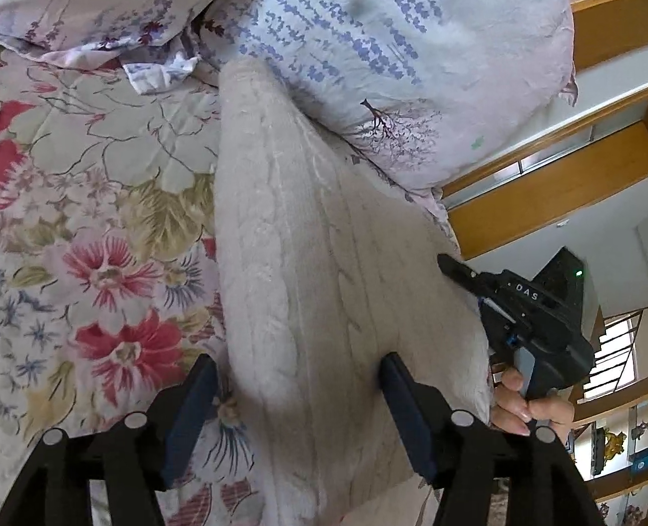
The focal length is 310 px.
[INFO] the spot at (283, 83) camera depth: 21 cm
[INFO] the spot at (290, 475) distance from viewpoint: 9 cm
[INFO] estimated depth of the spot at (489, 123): 31 cm
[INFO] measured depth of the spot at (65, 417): 6 cm
